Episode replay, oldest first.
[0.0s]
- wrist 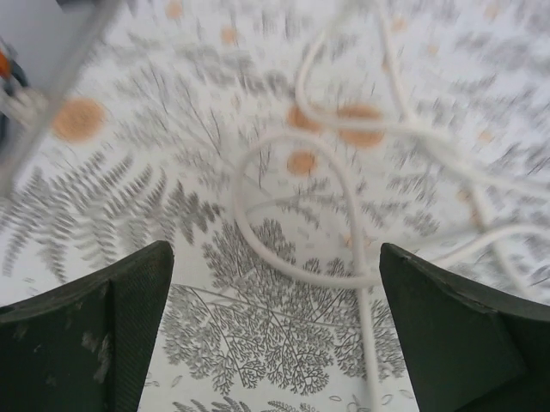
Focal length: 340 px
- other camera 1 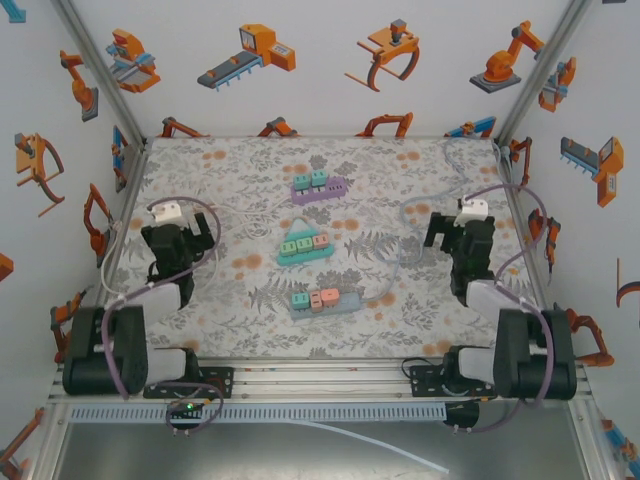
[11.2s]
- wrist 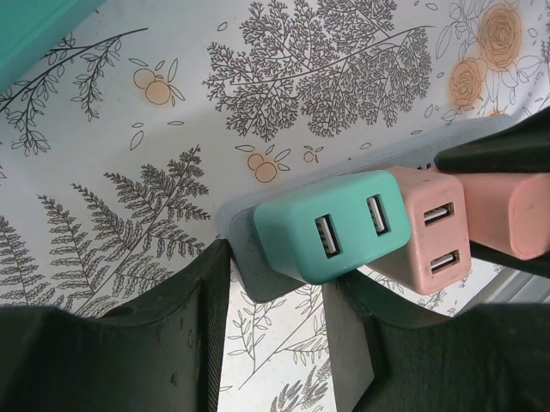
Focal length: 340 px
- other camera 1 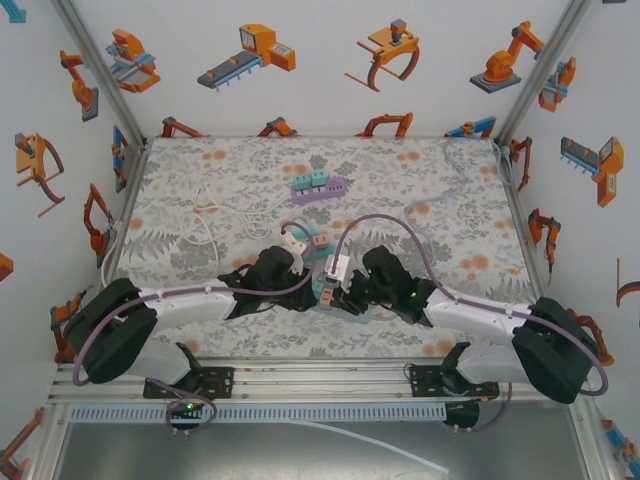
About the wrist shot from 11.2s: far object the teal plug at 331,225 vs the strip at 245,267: The strip
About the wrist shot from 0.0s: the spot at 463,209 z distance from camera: 23.5 cm
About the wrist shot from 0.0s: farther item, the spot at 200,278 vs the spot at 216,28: The spot at 216,28
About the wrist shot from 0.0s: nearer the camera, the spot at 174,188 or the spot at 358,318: The spot at 358,318
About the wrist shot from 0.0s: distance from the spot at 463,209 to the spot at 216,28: 25.0 cm
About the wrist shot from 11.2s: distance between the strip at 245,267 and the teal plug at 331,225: 5.2 cm
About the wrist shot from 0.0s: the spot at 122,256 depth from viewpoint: 22.3 cm
